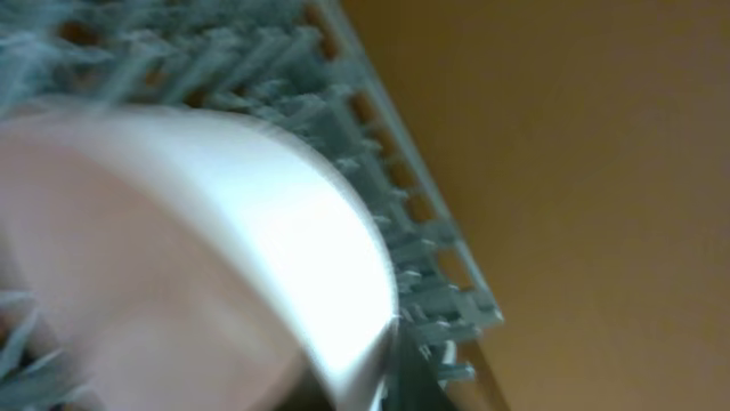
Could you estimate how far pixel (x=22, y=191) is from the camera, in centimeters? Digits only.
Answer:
10.8
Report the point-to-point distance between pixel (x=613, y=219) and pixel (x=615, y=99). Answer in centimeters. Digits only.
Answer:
13.4
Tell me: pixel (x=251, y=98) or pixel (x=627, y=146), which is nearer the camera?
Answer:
pixel (x=251, y=98)
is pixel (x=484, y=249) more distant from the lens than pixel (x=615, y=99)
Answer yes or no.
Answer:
yes
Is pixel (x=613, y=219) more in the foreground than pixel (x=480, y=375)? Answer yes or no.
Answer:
yes
